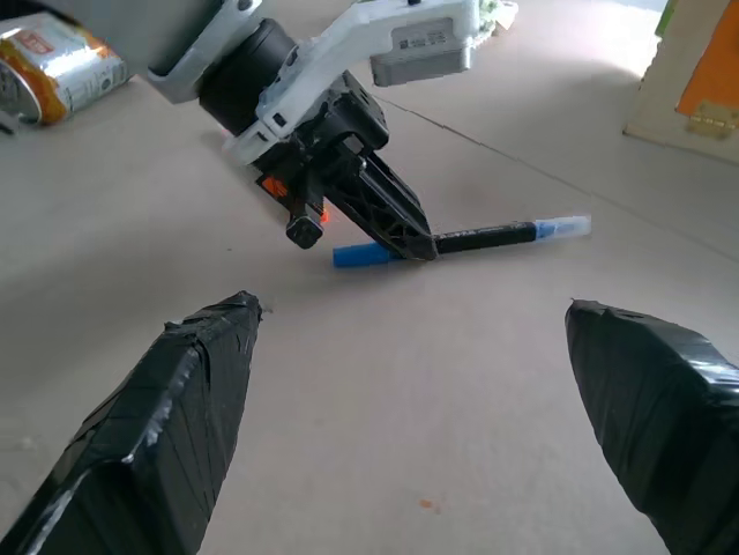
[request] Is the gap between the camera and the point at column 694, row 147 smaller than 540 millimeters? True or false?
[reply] True.
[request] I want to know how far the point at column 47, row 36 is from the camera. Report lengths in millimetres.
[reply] 335
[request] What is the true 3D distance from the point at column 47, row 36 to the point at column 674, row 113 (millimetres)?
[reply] 448
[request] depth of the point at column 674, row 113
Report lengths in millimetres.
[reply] 291
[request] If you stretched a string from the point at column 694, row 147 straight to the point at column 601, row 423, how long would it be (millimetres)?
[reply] 298
